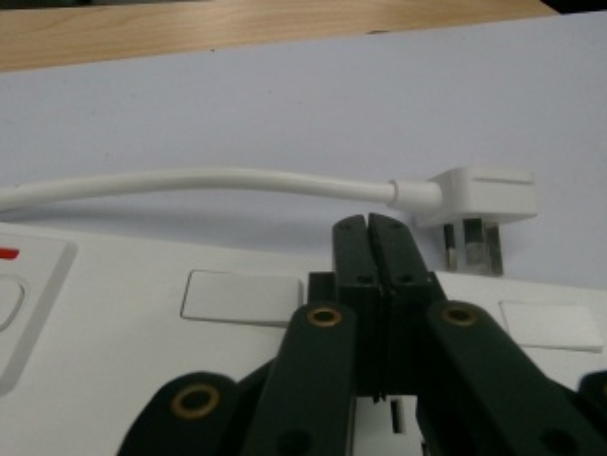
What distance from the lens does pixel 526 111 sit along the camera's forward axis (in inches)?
9.47

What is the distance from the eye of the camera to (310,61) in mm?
231

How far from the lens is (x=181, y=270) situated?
108mm

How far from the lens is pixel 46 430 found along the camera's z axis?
8.2 cm

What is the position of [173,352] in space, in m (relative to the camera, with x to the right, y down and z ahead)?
(-0.029, 0.028, 0.095)

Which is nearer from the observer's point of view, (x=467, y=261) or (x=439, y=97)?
(x=467, y=261)

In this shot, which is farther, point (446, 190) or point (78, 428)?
point (446, 190)

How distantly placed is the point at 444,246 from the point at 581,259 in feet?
0.22

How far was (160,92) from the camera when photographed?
191 mm

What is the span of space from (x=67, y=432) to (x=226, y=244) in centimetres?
7.5

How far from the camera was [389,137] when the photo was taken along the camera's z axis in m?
0.20

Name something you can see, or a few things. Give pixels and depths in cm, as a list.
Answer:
- white plug (480, 202): 13.4 cm
- strip (112, 314): 9.8 cm

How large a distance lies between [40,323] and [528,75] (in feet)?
1.00

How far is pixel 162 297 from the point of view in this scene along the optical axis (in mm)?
102

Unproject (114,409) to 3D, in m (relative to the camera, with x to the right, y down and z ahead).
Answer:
(-0.039, 0.037, 0.086)

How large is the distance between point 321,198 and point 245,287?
7.0 centimetres

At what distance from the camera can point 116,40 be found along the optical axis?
24.7 cm

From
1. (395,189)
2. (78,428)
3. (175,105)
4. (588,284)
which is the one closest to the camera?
(78,428)
